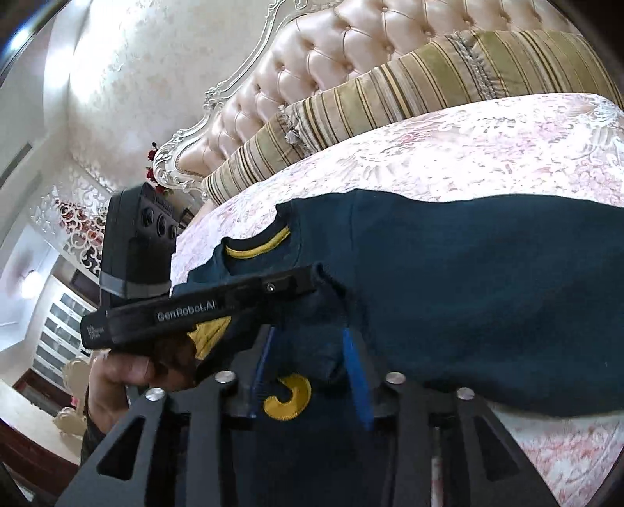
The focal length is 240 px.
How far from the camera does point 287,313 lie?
17.2 cm

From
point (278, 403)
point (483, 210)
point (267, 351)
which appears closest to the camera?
point (267, 351)

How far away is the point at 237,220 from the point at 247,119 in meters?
0.613

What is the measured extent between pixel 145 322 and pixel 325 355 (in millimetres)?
105

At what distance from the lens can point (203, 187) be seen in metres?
0.930

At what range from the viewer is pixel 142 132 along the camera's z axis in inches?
46.23

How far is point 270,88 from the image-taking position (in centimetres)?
65.5

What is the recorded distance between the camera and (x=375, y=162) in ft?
0.832

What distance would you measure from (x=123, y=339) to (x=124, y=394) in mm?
66

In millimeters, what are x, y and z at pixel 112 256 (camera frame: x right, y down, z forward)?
(-125, -9, 116)

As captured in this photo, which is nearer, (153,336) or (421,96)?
(153,336)

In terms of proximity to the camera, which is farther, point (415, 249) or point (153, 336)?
point (415, 249)

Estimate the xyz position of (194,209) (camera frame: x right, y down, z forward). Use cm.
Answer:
(-79.9, -42.2, 151.5)

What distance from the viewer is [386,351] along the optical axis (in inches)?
4.67

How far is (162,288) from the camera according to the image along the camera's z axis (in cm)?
16.6

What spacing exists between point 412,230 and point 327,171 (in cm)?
20.5

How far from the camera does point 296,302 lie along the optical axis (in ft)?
0.556

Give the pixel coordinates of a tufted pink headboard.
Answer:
(312, 51)
